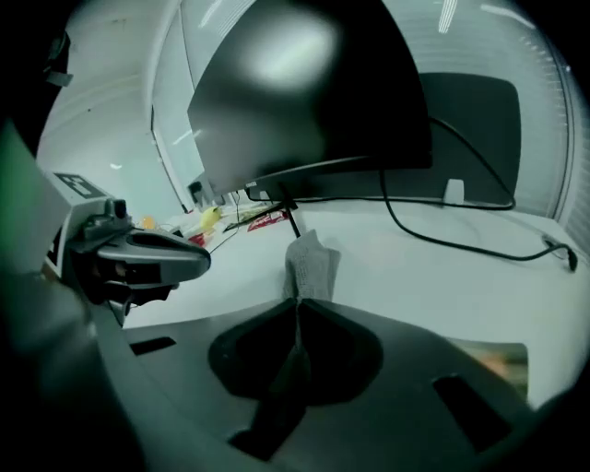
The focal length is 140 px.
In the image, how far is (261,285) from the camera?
0.189 m

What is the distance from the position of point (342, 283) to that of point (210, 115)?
467 millimetres

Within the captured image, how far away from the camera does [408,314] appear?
0.097 m

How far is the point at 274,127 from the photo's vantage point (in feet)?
0.591

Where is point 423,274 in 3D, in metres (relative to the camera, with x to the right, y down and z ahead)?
(0.143, 0.047, 0.122)

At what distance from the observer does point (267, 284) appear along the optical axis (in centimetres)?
18.7

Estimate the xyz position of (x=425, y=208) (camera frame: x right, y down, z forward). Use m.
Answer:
(0.253, -0.047, 0.216)

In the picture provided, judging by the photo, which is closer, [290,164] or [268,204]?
[290,164]

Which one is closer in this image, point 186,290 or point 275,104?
point 275,104

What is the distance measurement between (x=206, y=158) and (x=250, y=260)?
16.00 inches

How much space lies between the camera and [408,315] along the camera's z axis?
9.6 centimetres

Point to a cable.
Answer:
(460, 244)

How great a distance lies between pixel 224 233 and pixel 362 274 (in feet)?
1.308

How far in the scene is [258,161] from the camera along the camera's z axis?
0.791 ft

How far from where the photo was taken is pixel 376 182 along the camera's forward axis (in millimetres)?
279

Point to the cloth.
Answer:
[311,262]

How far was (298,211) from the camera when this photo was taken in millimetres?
384

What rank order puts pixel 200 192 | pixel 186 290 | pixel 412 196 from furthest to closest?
pixel 200 192 → pixel 412 196 → pixel 186 290

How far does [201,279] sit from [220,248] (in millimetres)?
107
